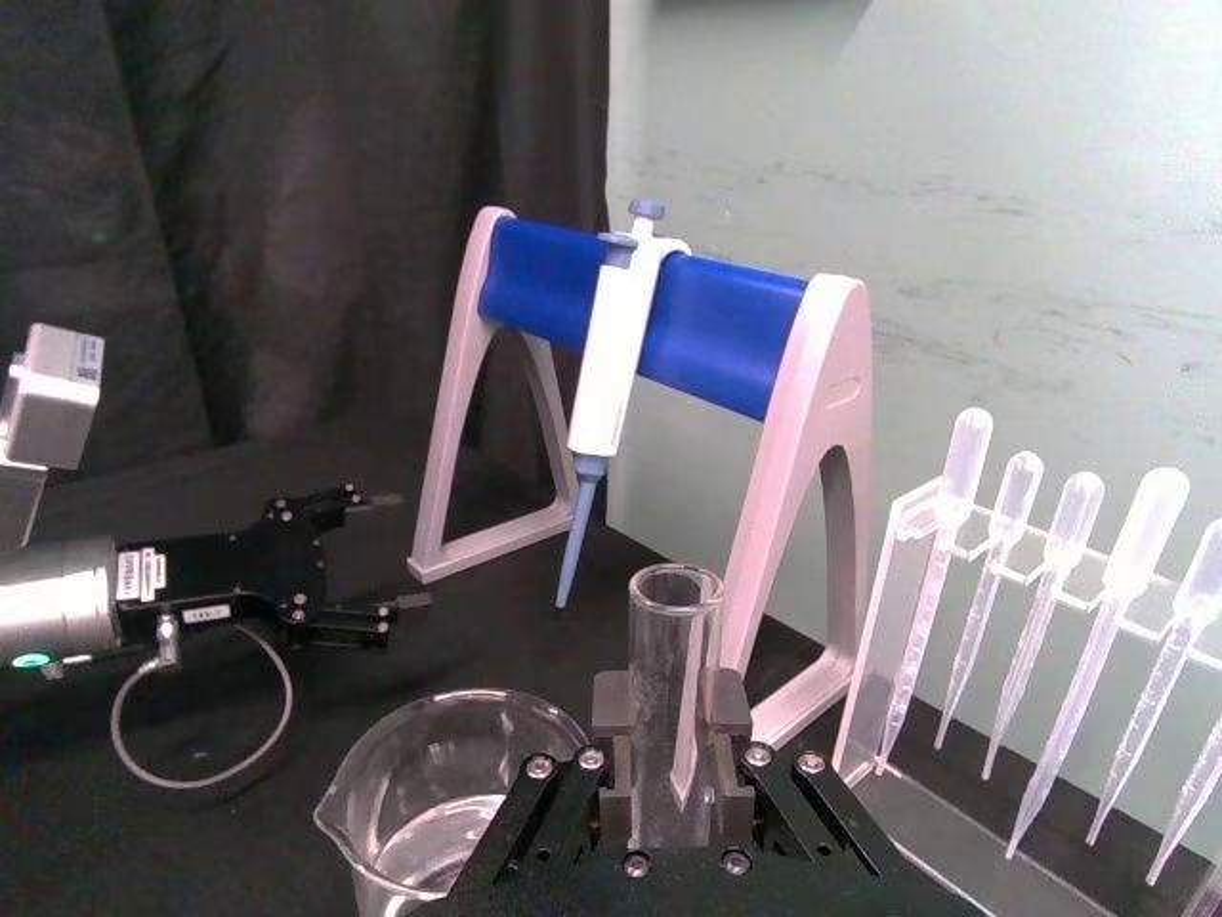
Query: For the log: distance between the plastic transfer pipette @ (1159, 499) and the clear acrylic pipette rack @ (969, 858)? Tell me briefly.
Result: Close to 21.5 cm.
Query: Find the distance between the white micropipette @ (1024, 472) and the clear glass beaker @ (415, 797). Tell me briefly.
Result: That's roughly 28.1 cm.
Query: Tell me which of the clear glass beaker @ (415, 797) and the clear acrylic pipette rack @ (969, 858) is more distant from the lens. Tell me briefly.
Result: The clear acrylic pipette rack is farther.
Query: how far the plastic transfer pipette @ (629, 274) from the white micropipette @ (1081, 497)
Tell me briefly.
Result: Best guess: 23.0 cm.
